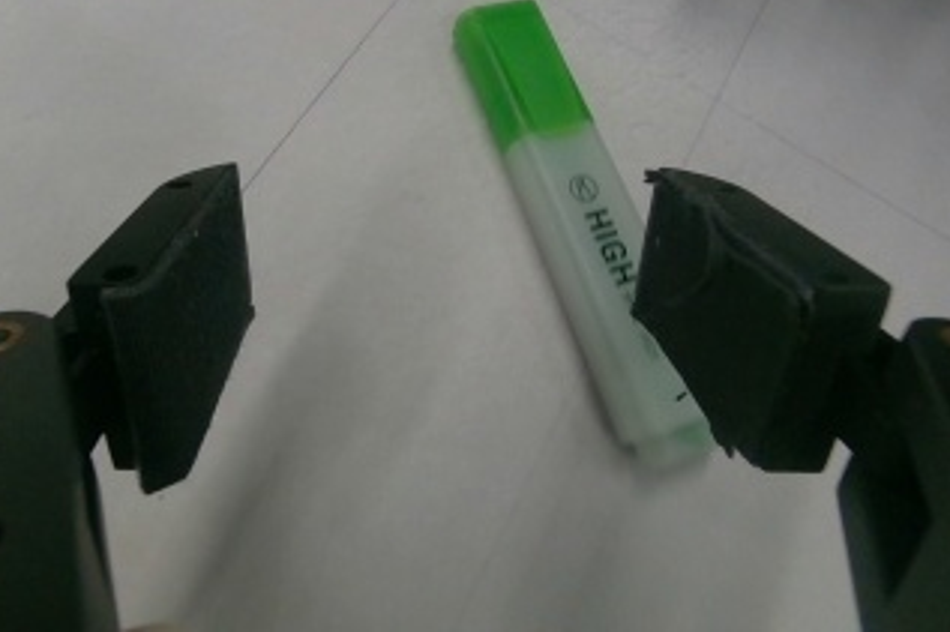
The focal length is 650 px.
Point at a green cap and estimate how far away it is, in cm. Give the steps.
Pixel: (522, 64)
Opposite edges: (478, 91), (559, 51)
Apparent size = sqrt((559 - 478)**2 + (91 - 51)**2) = 90 px
Physical size ~ 2.3 cm
Distance = focal length * physical size / apparent size = 650 * 2.3 / 90 = 16.6 cm
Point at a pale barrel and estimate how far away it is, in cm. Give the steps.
Pixel: (606, 274)
Opposite edges: (496, 5), (679, 464)
Apparent size = sqrt((679 - 496)**2 + (464 - 5)**2) = 494 px
Physical size ~ 12.0 cm
Distance = focal length * physical size / apparent size = 650 * 12.0 / 494 = 15.8 cm
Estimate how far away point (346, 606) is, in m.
0.132
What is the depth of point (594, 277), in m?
0.149
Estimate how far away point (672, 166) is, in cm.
17.8
